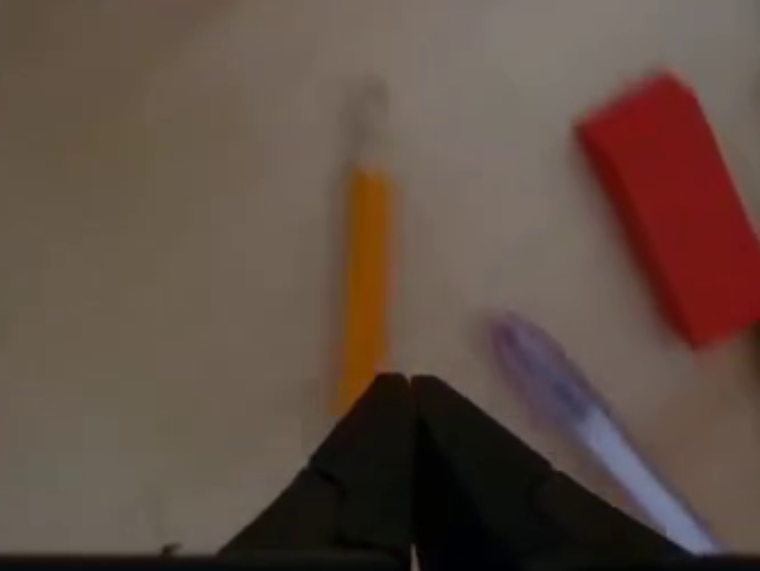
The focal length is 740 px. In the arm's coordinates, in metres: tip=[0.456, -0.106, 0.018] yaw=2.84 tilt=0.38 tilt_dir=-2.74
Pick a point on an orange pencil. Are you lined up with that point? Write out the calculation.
Orange pencil: at (366, 282)
Spot straight below the gripper: (371, 386)
Gap right in the picture ~ -0.002 m
Gap up in the picture ~ 0.018 m
Picture right, in the arm's axes = (cos(yaw), sin(yaw)) = (cos(2.84), sin(2.84)) = (-0.955, 0.297)
Picture up, in the arm's axes = (-sin(yaw), cos(yaw)) = (-0.297, -0.955)
Move = gap right * picture right + gap up * picture up = -0.002 * (-0.955, 0.297) + 0.018 * (-0.297, -0.955) = (-0.003, -0.018) m
Target = tip + move = (0.456, -0.106) + (-0.003, -0.018) = (0.453, -0.124) m
Distance to move = sqrt((-0.003)**2 + (-0.018)**2) = 0.018 m
Lined up (within 0.02 m)? 0.018 < 0.02, so yes
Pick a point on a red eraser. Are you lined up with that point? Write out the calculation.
Red eraser: at (676, 206)
Spot straight below the gripper: (371, 386)
Gap right in the picture ~ 0.057 m
Gap up in the picture ~ 0.030 m
Picture right, in the arm's axes = (cos(yaw), sin(yaw)) = (cos(2.84), sin(2.84)) = (-0.955, 0.297)
Picture up, in the arm's axes = (-sin(yaw), cos(yaw)) = (-0.297, -0.955)
Move = gap right * picture right + gap up * picture up = 0.057 * (-0.955, 0.297) + 0.030 * (-0.297, -0.955) = (-0.063, -0.012) m
Target = tip + move = (0.456, -0.106) + (-0.063, -0.012) = (0.393, -0.118) m
Distance to move = sqrt((-0.063)**2 + (-0.012)**2) = 0.064 m
Lined up (within 0.02 m)? 0.064 >= 0.02, so no
